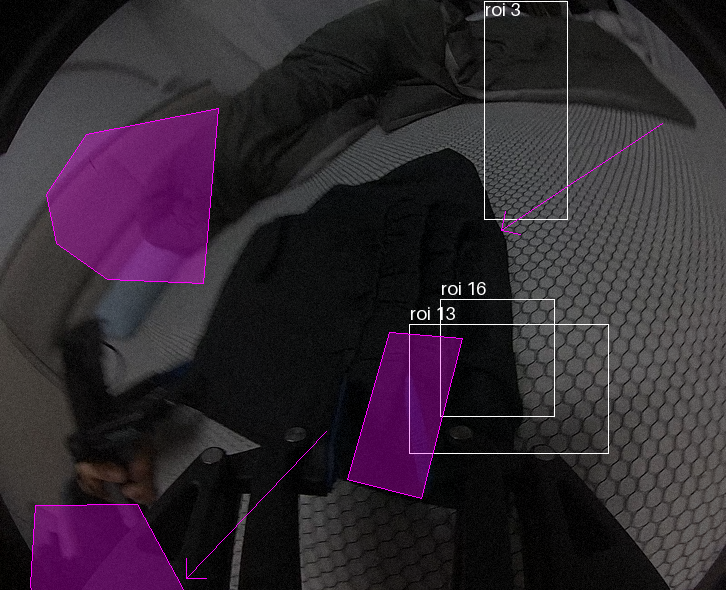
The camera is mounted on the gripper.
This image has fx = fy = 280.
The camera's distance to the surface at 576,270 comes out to 0.149 m.
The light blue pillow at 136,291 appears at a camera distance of 0.646 m.
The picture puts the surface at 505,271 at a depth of 0.168 m.
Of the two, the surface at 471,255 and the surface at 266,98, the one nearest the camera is the surface at 471,255.
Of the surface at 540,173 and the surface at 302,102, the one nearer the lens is the surface at 540,173.
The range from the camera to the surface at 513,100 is 0.361 m.
